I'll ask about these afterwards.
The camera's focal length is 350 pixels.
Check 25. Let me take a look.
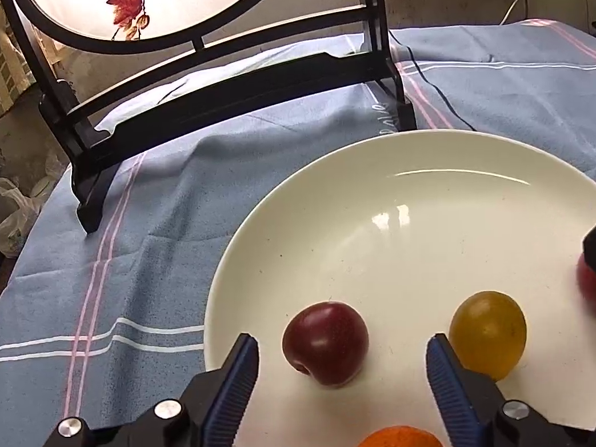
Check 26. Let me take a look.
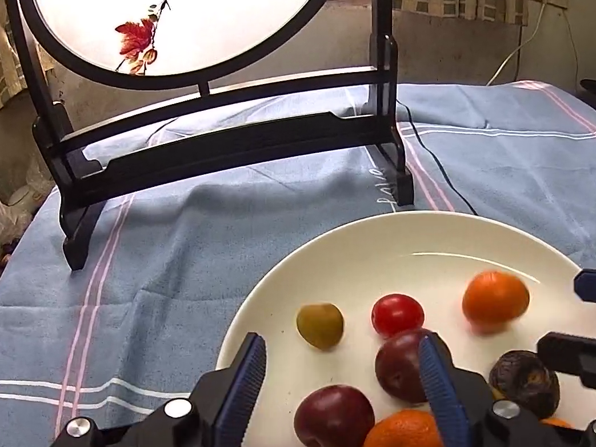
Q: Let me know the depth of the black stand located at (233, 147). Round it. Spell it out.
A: Thirty-two centimetres
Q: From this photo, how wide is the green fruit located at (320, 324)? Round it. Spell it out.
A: Three centimetres
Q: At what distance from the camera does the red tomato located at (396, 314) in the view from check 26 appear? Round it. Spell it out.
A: Twenty centimetres
